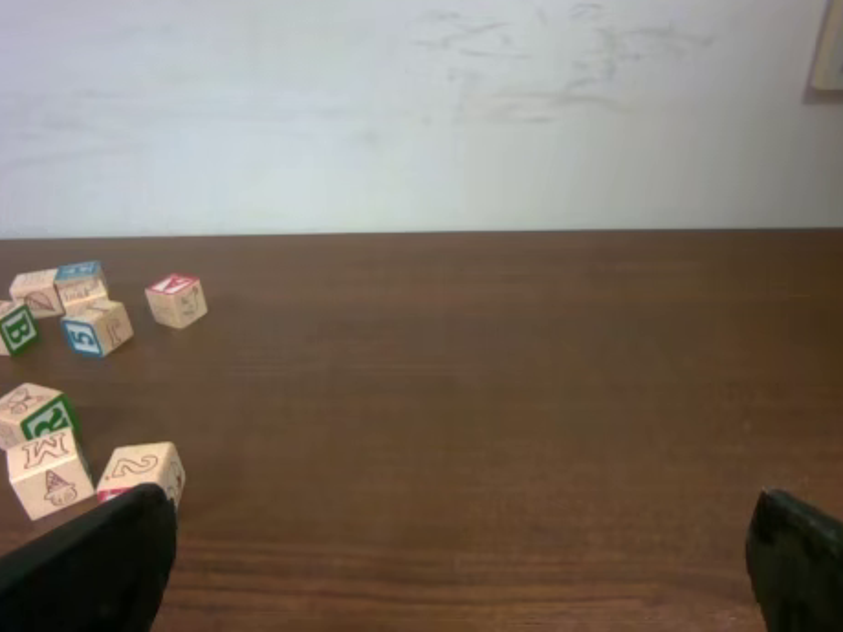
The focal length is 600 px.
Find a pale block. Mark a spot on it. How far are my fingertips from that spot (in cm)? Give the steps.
Where the fingertips would meet: pixel (457, 518), depth ~ 9.5 cm
Pale block: pixel (50, 477), depth ~ 30.4 cm
Ahead = object depth - fingertip depth = 30.4 - 9.5 = 20.9 cm
Right of the fingertips ~ -21.1 cm
Down from the fingertips ~ 5.7 cm
Total distance = sqrt(ahead**2 + right**2 + down**2) = sqrt(20.9**2 + (-21.1)**2 + 5.7**2) = 30.2 cm
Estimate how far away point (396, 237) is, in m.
0.633
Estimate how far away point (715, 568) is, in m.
0.277
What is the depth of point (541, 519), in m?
0.305
